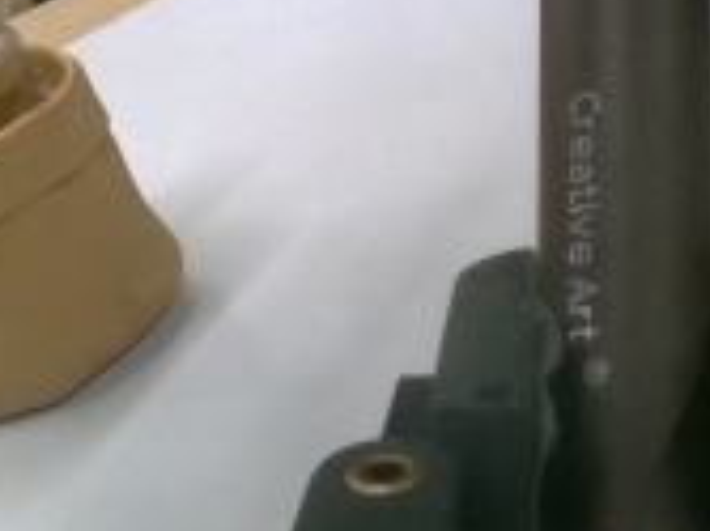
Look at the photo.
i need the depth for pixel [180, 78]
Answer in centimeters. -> Its depth is about 42 centimeters.
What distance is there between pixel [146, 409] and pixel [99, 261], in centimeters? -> Around 4 centimeters.
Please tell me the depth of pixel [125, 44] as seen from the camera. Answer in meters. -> The camera is 0.46 meters from pixel [125, 44].
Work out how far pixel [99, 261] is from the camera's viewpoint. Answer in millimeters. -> The depth is 262 millimeters.
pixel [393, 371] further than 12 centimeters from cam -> yes
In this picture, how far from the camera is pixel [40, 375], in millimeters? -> Depth: 261 millimeters.
